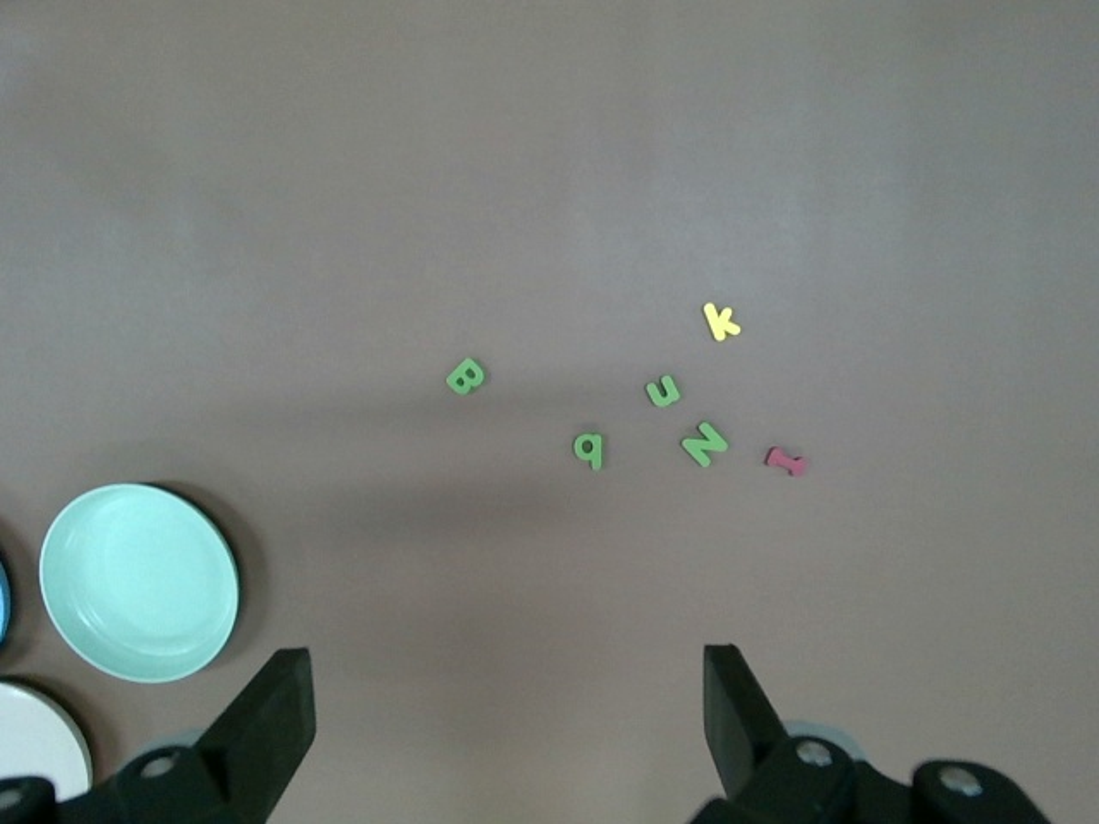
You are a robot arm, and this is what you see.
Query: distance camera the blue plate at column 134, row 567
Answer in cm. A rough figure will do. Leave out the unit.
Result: 65
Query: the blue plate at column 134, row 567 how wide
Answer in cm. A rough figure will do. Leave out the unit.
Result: 20
